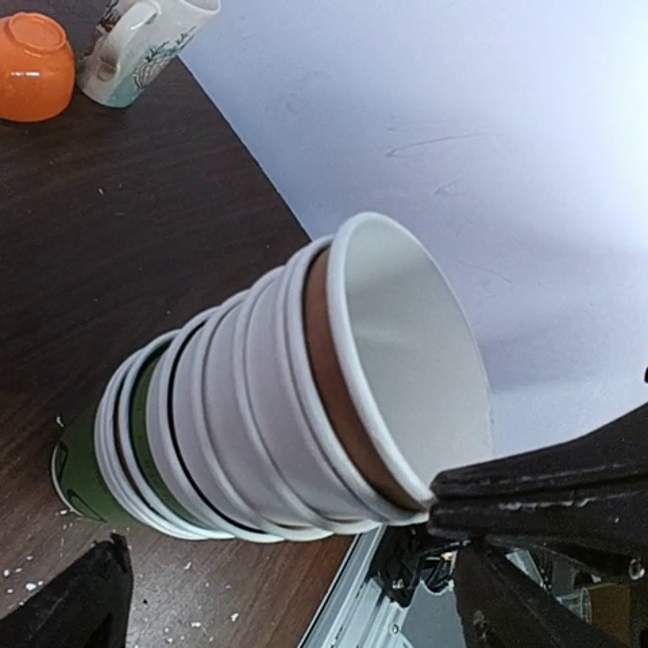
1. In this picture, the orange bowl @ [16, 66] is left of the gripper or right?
Left
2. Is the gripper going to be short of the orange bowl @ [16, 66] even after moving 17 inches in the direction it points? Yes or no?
No
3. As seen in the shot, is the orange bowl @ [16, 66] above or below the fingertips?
Above
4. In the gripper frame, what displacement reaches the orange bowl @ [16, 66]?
Left: 8.7 inches; up: 6.5 inches; forward: 10.5 inches
